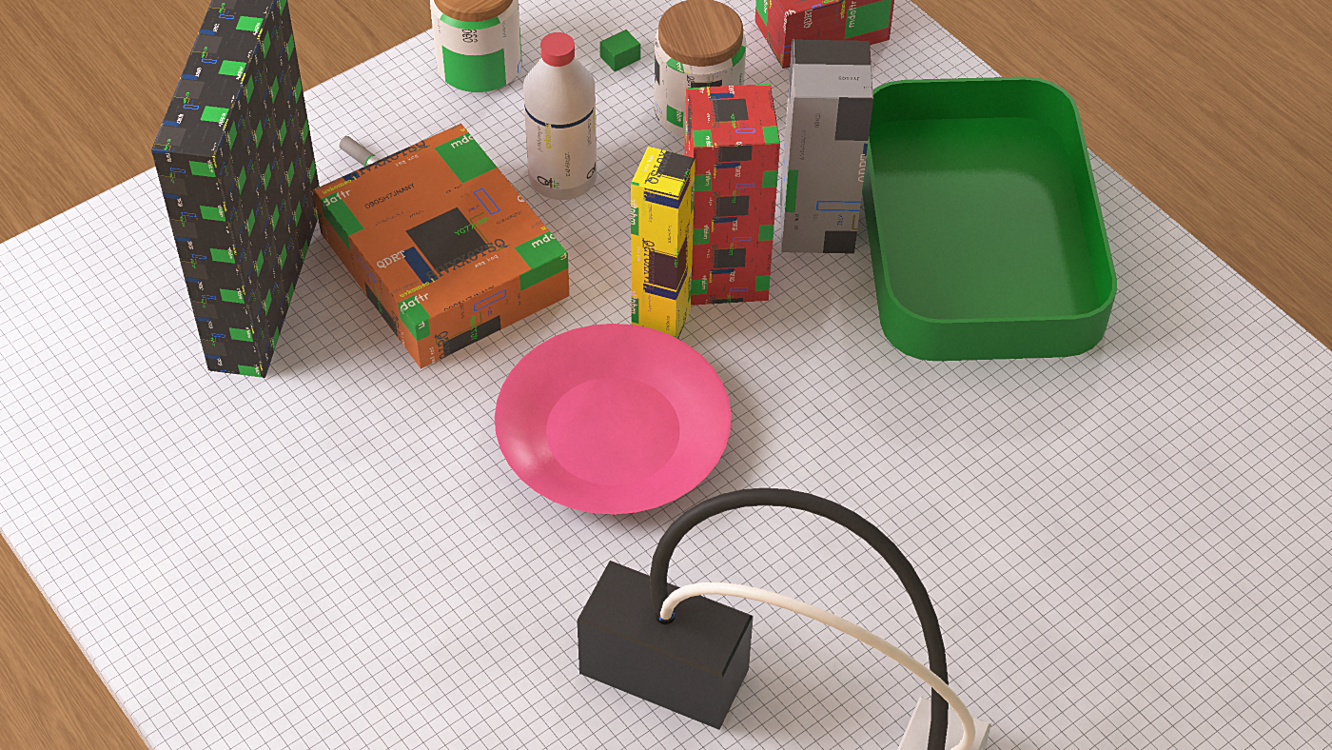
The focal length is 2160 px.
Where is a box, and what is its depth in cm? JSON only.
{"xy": [825, 145], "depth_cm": 187.0}
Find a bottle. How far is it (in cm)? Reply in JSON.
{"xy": [560, 121], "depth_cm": 193.7}
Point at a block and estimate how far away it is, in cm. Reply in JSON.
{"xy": [620, 50], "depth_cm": 211.1}
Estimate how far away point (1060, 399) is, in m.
1.885
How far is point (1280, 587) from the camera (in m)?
1.770
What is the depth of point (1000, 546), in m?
1.791
